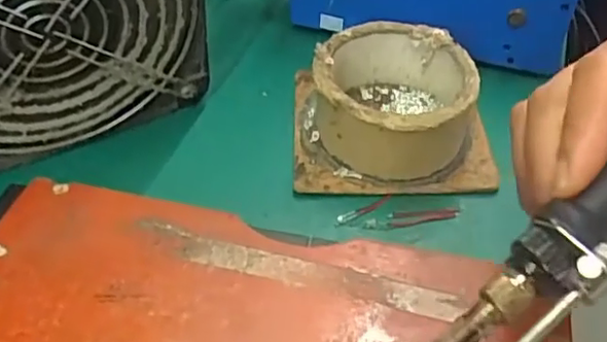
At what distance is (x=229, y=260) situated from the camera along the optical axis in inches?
10.18

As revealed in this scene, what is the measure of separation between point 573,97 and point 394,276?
10.6 centimetres

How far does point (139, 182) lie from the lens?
36.3 centimetres

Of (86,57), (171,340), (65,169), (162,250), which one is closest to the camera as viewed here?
(171,340)

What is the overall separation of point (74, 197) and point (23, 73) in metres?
0.066

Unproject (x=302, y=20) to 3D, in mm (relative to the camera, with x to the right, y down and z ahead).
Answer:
(1, -100, 413)

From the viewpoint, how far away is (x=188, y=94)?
36.1 centimetres

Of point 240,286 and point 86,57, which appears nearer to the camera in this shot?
point 240,286

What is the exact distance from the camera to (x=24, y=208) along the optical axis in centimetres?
27.8

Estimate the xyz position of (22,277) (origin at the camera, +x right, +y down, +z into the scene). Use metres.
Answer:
(-0.102, 0.038, 0.254)

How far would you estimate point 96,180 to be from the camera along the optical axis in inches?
13.96

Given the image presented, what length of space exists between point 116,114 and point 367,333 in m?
0.186

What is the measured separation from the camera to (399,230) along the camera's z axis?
315mm

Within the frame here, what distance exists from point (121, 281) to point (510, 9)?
259 millimetres

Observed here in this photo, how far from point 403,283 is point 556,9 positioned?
0.203 meters

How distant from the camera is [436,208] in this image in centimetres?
32.3

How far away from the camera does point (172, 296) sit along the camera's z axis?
24.9 cm

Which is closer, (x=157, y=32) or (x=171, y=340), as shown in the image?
(x=171, y=340)

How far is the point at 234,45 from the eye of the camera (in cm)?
42.9

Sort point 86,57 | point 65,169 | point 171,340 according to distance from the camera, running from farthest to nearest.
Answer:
point 65,169, point 86,57, point 171,340

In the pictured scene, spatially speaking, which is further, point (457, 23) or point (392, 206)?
point (457, 23)

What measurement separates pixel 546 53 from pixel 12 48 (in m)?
0.292

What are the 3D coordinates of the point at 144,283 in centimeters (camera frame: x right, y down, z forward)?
(-5.9, 4.2, 25.3)
